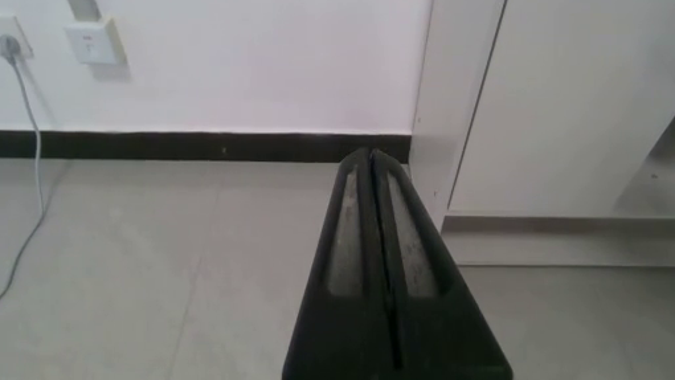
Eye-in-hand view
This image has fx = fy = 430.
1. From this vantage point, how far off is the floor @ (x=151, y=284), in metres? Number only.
0.607
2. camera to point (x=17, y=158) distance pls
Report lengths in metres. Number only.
0.757
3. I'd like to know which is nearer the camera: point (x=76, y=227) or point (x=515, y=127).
point (x=515, y=127)
